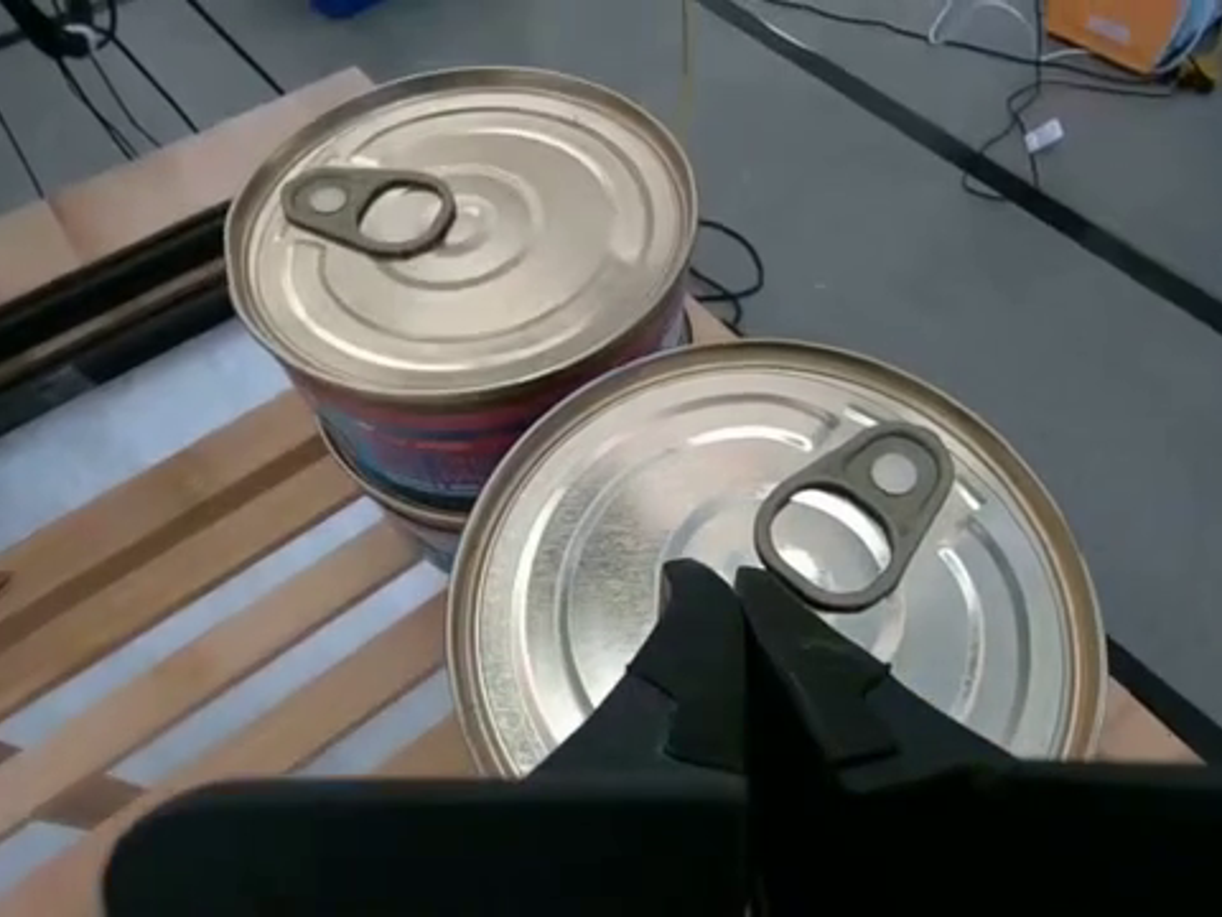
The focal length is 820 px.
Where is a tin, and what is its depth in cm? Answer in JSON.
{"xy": [428, 523], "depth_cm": 17.1}
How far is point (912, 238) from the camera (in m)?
1.681
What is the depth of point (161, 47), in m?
2.068
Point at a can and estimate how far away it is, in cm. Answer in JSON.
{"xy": [464, 227], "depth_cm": 15.2}
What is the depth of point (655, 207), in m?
0.153
